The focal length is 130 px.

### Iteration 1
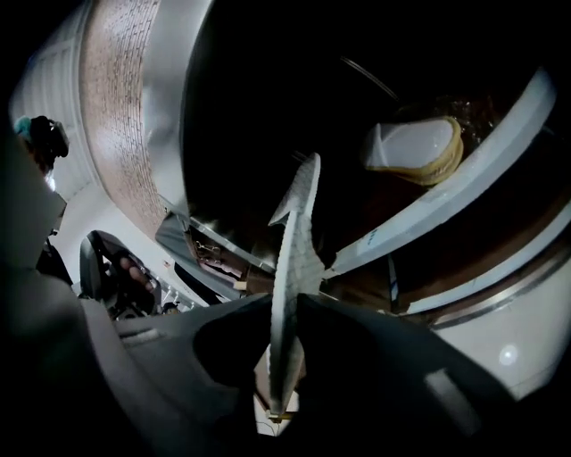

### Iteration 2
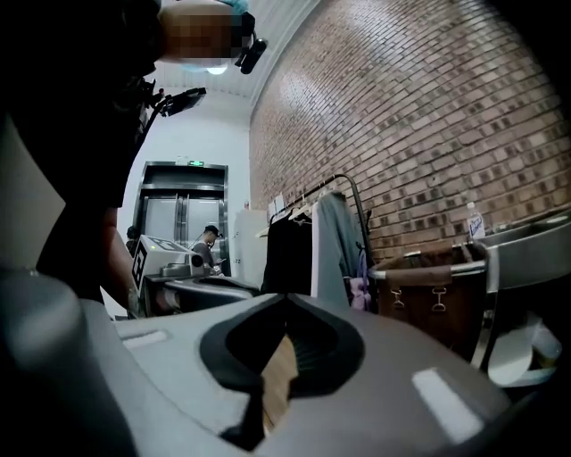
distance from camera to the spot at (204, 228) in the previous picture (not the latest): 8 inches
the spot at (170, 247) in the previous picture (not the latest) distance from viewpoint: 20 inches
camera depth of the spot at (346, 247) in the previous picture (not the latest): 8 inches
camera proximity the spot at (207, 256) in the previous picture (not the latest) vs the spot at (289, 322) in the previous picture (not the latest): the spot at (289, 322) in the previous picture (not the latest)
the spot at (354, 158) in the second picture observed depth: 32 inches
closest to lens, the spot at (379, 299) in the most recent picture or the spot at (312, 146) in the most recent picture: the spot at (379, 299) in the most recent picture
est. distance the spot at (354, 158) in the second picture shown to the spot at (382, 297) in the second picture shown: 33 inches
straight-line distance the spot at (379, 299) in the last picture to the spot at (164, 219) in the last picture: 133 inches
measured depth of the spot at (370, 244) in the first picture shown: 6 inches
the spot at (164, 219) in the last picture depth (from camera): 87 inches
